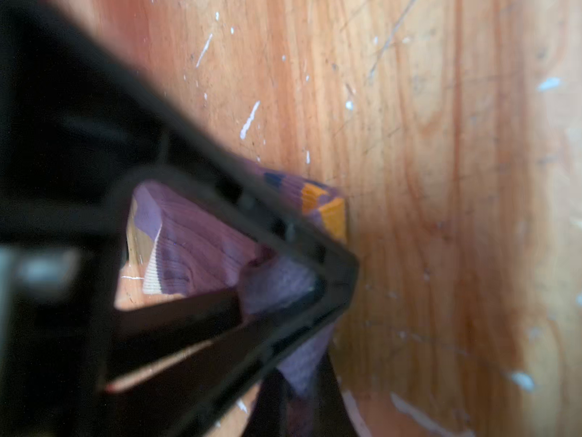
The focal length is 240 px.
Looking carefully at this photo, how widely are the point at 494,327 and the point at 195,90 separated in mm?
159

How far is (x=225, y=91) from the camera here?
0.118m

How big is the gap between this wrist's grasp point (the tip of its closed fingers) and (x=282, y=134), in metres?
0.079

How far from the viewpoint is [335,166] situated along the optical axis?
8.2cm

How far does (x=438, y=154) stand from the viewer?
0.200ft

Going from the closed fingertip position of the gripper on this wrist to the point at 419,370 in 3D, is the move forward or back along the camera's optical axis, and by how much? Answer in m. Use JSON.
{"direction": "back", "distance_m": 0.022}

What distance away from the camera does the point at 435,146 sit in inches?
2.40

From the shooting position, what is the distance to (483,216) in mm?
57

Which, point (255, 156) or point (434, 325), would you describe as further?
point (255, 156)

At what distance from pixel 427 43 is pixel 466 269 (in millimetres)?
53

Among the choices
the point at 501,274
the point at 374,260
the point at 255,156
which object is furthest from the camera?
the point at 255,156

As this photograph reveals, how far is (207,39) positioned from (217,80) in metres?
0.021

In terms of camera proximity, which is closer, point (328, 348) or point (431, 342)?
point (431, 342)

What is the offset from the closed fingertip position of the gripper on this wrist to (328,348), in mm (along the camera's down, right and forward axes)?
(0, 14, 2)

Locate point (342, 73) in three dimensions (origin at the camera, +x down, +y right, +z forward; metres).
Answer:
(-0.042, 0.016, 0.075)

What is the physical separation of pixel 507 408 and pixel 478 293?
0.027 metres

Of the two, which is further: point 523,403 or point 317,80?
point 317,80

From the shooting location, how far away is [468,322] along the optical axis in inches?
2.45

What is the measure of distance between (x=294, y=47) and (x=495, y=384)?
11.0cm

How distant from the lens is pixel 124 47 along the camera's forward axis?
8.13 inches

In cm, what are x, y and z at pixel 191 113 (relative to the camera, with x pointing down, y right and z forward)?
(-5.8, -5.8, 14.3)

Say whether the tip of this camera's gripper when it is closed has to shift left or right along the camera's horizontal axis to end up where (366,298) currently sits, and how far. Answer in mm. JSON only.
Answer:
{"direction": "right", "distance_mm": 24}

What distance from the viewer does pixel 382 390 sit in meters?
0.083

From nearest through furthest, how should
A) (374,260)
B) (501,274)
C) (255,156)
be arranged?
1. (501,274)
2. (374,260)
3. (255,156)

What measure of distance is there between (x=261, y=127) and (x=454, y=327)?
9.3 centimetres

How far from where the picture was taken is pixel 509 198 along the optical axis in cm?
5.3

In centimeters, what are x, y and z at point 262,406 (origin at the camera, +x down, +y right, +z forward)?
(4.5, -0.7, 6.4)
